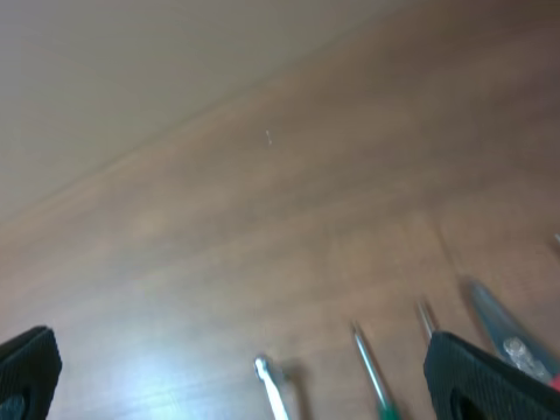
Find the depth of the wrench.
Answer: 30.9 cm
The wrench: lateral and vertical shift needed to align the TCP?
Answer: right 1.7 cm, down 17.6 cm
